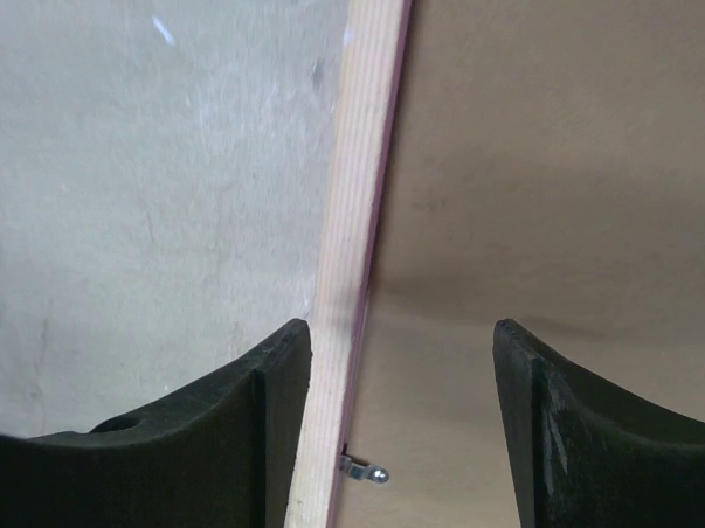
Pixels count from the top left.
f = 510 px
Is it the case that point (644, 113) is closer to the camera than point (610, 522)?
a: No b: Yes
a
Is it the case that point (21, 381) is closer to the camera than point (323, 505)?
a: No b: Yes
a
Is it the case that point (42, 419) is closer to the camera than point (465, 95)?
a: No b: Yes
a
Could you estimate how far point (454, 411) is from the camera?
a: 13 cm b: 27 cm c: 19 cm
c
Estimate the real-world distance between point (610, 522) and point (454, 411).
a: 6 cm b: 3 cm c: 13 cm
c
